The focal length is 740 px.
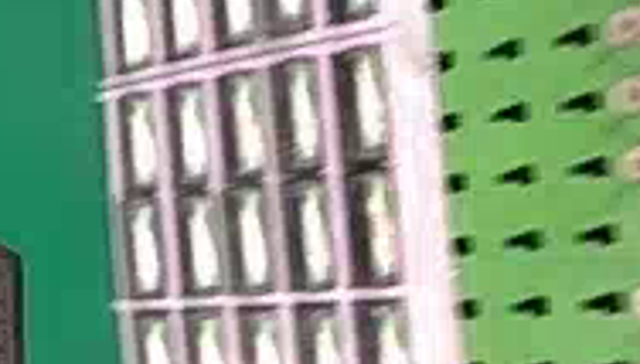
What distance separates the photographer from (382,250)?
475 millimetres

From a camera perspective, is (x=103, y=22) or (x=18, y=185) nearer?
(x=18, y=185)

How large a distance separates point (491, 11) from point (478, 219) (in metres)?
0.163

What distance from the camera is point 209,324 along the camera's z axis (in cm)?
50.9

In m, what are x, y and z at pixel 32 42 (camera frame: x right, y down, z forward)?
(-0.198, -0.097, 0.486)

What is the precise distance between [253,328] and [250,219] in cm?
7.5

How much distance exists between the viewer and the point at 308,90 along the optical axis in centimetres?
49.1

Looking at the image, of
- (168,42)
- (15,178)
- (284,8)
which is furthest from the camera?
(168,42)

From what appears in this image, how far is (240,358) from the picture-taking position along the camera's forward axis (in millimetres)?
502

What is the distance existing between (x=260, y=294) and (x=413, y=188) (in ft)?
0.408

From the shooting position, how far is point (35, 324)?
45.6cm

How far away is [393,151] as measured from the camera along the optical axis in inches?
18.60

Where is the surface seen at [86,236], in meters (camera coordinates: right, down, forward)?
(-0.169, 0.040, 0.515)

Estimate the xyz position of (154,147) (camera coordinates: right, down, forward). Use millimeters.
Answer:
(-121, -25, 528)

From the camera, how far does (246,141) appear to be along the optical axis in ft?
1.655

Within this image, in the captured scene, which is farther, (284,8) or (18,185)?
(284,8)

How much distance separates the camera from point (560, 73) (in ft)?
1.954

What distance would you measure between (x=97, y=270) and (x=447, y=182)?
0.942ft

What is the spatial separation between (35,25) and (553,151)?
0.393m

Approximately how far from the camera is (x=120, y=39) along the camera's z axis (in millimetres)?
547

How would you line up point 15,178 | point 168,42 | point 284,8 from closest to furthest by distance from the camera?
point 15,178, point 284,8, point 168,42

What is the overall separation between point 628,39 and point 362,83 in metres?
0.221
